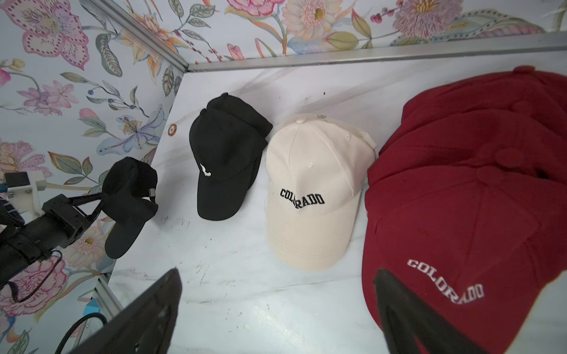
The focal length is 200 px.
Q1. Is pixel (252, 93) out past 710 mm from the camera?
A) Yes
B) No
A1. B

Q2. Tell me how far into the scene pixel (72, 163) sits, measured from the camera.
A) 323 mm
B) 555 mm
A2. B

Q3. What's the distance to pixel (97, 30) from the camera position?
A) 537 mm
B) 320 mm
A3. A

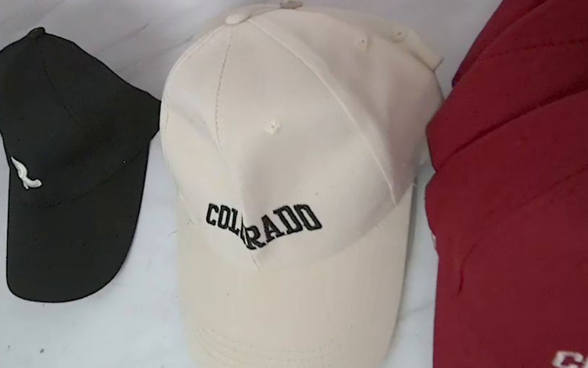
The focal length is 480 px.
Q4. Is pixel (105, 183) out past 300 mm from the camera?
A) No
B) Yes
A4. B

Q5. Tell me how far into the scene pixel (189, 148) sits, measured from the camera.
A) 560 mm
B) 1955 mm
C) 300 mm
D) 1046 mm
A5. C

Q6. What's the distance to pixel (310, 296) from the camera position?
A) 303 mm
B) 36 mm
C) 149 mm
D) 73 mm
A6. A

